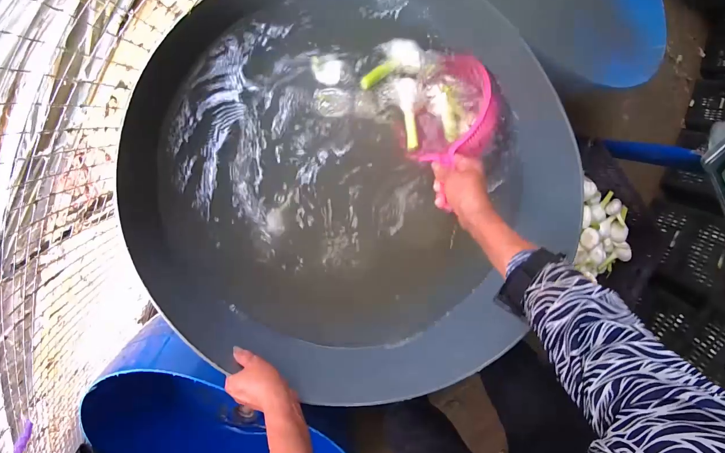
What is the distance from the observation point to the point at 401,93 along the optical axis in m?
0.503

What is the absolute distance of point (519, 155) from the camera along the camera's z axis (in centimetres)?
53.1

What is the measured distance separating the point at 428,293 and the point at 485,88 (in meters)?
0.352

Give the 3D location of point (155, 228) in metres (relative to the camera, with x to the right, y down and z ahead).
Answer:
(-0.309, -0.004, 0.464)

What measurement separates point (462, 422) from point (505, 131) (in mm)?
1003

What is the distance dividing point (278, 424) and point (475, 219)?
1.108ft

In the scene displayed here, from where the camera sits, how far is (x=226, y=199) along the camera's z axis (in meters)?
0.490

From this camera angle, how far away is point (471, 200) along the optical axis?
429 millimetres

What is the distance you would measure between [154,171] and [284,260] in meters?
0.241

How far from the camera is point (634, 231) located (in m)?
0.743

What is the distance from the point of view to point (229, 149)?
0.475 metres

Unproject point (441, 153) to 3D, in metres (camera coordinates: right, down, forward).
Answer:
(0.117, -0.110, 0.512)

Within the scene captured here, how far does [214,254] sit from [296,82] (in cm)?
28.8

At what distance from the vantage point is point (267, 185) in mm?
503

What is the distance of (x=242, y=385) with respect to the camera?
1.276 feet

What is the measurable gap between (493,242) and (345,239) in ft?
0.733

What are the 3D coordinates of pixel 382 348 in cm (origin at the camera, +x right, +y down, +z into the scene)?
(3.5, 20.8, 57.6)

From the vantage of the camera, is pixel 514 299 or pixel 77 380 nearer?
pixel 514 299

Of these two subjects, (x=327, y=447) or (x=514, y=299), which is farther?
(x=327, y=447)

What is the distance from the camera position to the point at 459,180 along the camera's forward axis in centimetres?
44.1
